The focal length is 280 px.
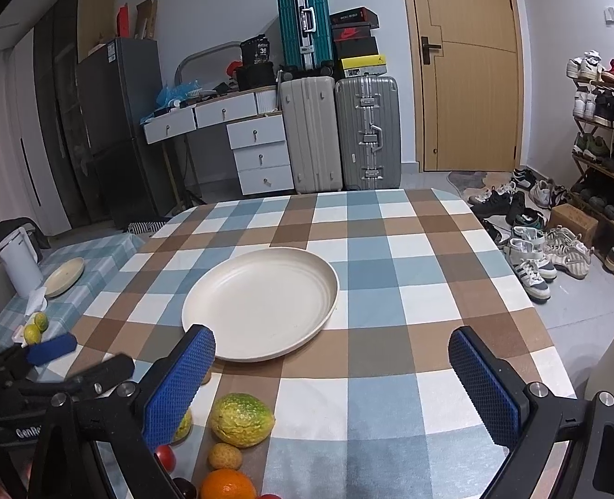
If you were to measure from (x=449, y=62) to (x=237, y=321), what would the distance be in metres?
2.421

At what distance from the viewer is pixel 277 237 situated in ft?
1.671

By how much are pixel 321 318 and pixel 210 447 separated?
0.636 ft

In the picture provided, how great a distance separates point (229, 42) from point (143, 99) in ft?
2.542

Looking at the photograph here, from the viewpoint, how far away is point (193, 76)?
1.857 m

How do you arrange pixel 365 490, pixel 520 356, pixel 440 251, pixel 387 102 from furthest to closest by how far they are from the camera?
1. pixel 387 102
2. pixel 440 251
3. pixel 520 356
4. pixel 365 490

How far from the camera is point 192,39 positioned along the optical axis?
1.682 metres

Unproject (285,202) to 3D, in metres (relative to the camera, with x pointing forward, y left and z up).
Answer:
(0.634, 0.048, 0.106)

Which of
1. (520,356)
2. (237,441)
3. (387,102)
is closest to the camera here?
(237,441)

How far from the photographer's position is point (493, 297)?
30.7 centimetres

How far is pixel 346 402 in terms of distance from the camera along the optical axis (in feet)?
0.771

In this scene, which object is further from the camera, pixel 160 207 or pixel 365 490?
pixel 160 207

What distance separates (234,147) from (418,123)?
4.765 ft

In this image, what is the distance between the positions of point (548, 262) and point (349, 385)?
117.0 centimetres

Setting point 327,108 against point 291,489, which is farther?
point 327,108

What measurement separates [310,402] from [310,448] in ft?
0.160

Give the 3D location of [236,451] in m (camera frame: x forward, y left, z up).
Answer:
(0.189, 0.064, -0.169)

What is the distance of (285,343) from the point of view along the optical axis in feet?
1.000

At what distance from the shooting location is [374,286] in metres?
0.365

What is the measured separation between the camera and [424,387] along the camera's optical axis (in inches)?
9.12

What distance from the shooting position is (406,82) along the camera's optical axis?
184.0cm

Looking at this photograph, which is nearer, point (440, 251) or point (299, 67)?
point (440, 251)

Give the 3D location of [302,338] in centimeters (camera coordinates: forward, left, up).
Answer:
(28.2, 0.6, -9.1)
